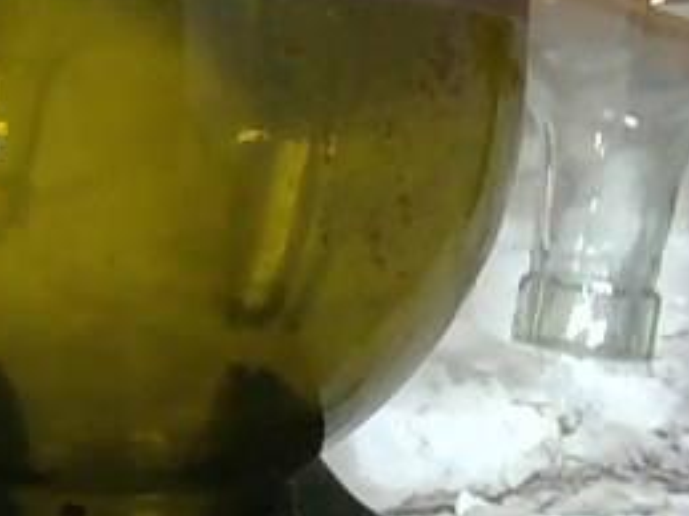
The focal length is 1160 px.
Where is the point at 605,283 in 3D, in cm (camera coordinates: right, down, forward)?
(5.5, 0.6, 26.2)

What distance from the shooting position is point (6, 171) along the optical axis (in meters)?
0.084

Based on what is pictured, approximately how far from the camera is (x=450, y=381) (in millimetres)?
403

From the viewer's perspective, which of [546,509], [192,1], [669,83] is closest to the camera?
[192,1]

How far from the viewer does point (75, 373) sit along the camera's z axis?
0.294 ft

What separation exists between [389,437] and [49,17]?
1.089ft

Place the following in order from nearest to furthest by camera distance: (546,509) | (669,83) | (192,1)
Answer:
(192,1), (669,83), (546,509)

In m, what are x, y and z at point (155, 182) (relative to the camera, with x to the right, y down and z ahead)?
(-0.014, -0.006, 0.086)

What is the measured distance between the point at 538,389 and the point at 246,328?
1.044ft

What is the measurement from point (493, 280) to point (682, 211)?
65 millimetres

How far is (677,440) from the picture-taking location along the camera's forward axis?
0.396 m

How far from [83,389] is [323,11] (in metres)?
0.035

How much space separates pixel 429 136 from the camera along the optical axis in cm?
9.7

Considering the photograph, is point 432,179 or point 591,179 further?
point 591,179

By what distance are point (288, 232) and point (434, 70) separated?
0.018 m

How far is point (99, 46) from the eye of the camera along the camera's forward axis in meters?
0.083

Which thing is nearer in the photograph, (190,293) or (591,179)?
(190,293)

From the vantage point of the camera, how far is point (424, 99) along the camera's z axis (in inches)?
3.77

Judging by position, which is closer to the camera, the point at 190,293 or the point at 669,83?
the point at 190,293

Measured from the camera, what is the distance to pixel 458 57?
3.86 inches

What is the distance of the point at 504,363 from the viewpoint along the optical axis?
40.2cm

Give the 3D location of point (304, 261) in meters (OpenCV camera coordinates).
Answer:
(-0.003, 0.000, 0.093)

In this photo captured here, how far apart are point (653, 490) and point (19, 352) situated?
33.7 centimetres
